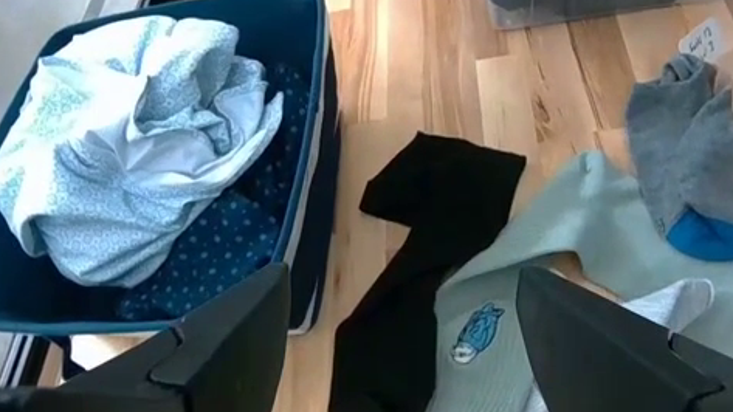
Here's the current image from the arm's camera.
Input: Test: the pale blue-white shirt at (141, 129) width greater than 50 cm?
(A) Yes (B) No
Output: B
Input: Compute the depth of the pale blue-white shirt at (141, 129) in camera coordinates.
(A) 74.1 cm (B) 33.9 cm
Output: B
